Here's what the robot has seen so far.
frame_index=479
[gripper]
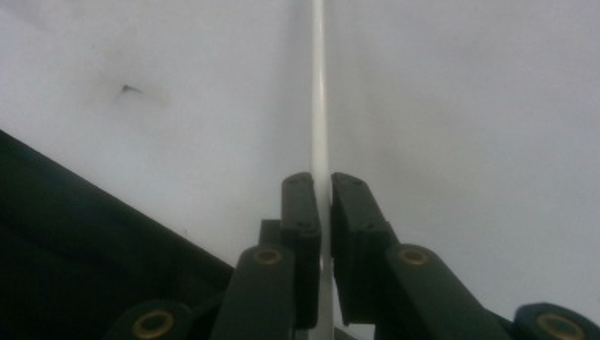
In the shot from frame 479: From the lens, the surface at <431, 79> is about six inches away.
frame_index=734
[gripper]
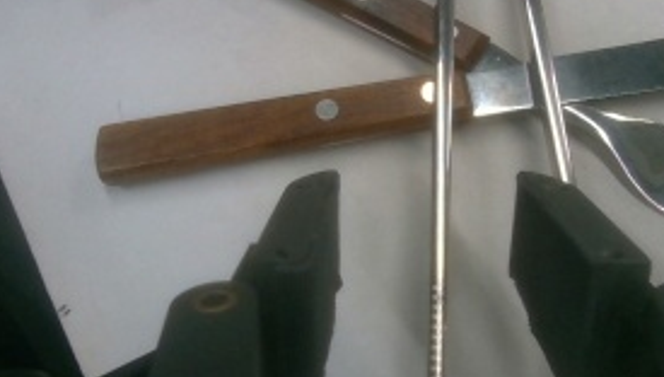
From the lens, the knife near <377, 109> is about five inches away.
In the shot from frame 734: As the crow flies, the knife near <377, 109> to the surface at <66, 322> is four inches.
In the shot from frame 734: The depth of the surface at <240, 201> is six inches.
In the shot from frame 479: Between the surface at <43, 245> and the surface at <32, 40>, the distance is four inches.
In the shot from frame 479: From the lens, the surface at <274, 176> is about six inches away.
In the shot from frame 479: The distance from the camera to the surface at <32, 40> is six inches.
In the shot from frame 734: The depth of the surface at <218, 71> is six inches.
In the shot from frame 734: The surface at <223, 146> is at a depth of five inches.
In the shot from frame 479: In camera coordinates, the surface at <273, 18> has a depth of six inches.
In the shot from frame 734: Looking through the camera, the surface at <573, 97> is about five inches away.
